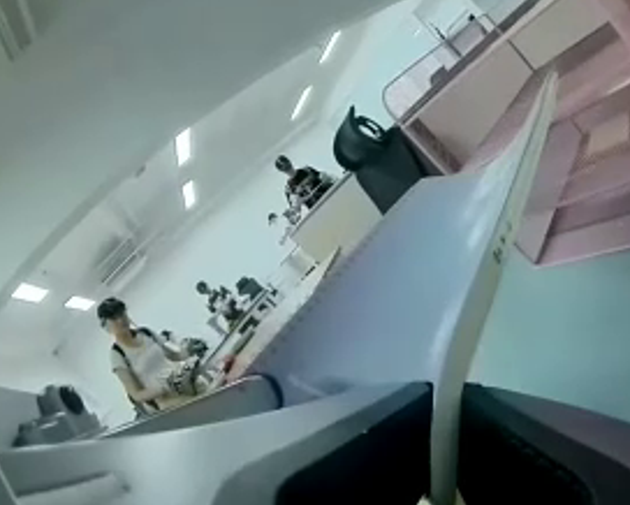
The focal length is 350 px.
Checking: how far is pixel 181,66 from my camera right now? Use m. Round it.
2.58 meters.
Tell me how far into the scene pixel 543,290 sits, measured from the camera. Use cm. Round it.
33 centimeters.
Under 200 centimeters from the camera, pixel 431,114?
Yes.
